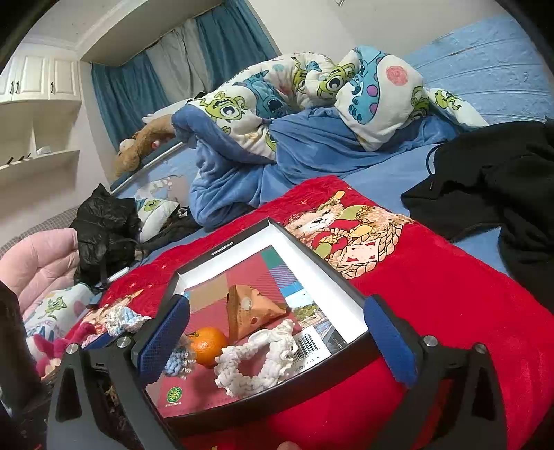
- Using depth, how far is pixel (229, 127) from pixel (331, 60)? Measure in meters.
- My estimate is 0.674 m.
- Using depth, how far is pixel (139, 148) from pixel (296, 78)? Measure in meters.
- My estimate is 1.041 m.
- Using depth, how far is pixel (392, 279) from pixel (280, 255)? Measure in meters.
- My estimate is 0.174 m.
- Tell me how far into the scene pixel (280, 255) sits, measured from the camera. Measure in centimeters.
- Roughly 31.3 cm.
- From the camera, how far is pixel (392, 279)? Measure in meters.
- Close to 0.171 m.
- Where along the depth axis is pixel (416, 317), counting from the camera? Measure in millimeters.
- Depth: 124 mm.
